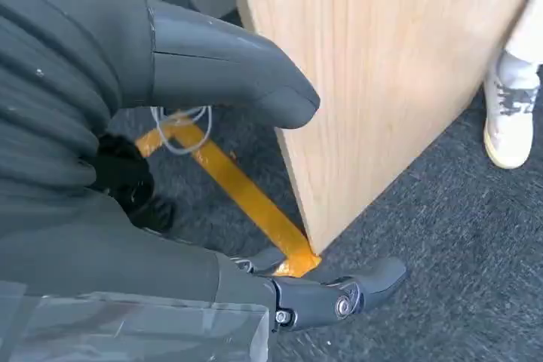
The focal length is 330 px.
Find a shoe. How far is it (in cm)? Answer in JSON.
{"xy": [508, 130], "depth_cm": 77.6}
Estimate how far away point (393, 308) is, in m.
0.670
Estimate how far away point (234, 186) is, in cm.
82.9
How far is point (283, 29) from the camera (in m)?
0.230
